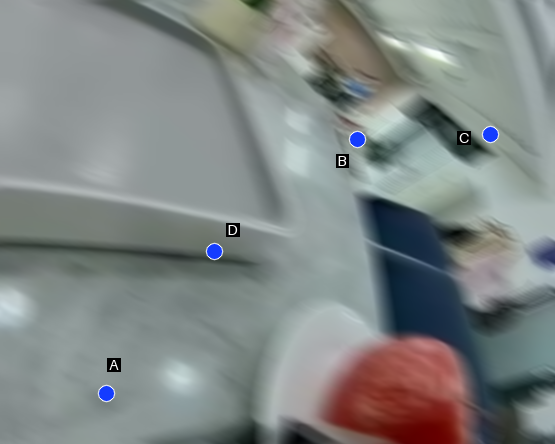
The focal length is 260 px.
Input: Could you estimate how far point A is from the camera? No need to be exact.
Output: That's 7 centimeters.
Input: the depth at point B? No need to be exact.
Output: 622 centimeters from the camera.
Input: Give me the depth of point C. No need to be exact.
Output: 392 centimeters or so.
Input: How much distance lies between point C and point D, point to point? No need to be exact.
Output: ~558 centimeters
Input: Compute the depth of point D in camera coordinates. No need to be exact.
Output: About 14 centimeters from the camera.
